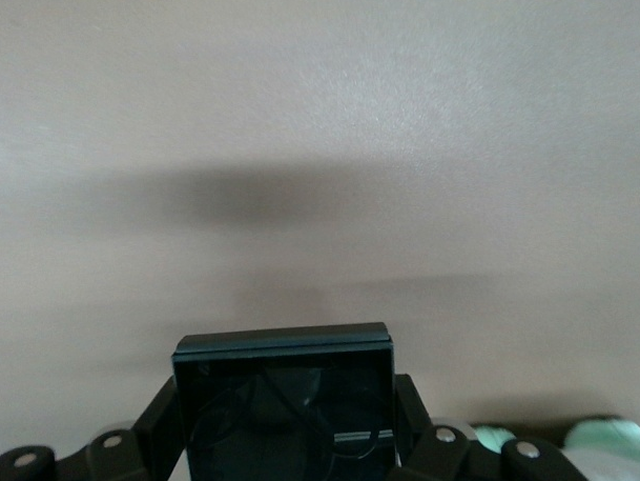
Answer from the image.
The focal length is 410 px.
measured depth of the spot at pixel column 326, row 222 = 8 in
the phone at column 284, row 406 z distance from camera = 5 in
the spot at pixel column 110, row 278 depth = 8 in
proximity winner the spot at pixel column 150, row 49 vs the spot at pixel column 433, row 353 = the spot at pixel column 150, row 49
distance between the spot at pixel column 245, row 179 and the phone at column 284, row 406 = 4 in
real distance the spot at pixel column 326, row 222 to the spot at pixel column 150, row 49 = 5 in
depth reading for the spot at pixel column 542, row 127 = 8 in
